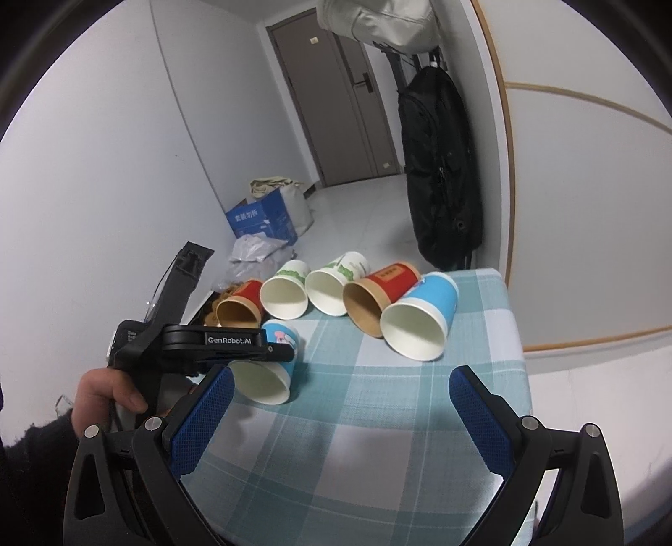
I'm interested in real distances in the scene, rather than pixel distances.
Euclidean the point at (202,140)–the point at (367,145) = 158.4 cm.
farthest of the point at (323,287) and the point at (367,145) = The point at (367,145).
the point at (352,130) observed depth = 214.5 cm.
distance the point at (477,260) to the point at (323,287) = 45.6 cm.
